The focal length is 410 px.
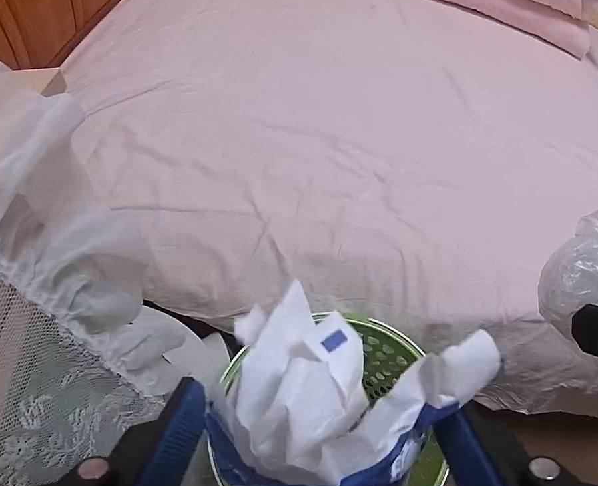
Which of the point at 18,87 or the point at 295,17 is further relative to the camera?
the point at 295,17

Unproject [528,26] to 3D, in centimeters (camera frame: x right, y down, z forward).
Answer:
(60.4, -61.0, 88.1)

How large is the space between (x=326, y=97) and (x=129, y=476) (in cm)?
65.6

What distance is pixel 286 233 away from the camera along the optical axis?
0.52 meters

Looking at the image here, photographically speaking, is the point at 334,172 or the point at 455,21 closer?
the point at 334,172

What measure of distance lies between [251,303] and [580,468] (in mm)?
1057

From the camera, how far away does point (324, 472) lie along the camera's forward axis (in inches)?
3.83

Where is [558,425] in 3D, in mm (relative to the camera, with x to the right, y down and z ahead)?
(714, 484, 886)

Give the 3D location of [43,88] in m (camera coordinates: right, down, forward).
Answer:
(-0.149, -0.094, 0.195)

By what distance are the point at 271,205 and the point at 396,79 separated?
369 mm

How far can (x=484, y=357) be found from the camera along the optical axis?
89 millimetres

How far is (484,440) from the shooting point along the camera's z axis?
0.08m

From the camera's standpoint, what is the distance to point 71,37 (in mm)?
670

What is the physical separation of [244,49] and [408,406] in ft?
2.44

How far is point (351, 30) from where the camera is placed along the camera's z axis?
0.77m

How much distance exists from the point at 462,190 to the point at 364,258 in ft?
0.68

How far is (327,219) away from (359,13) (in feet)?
1.86

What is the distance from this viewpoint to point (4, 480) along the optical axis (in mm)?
171

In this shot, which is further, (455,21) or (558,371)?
(455,21)

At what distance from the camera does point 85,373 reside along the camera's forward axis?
0.826 ft

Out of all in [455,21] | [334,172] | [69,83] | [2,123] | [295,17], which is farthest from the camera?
[455,21]

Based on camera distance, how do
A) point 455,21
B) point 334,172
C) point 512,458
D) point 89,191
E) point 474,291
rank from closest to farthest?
1. point 512,458
2. point 89,191
3. point 474,291
4. point 334,172
5. point 455,21

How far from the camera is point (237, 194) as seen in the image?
54.4 centimetres
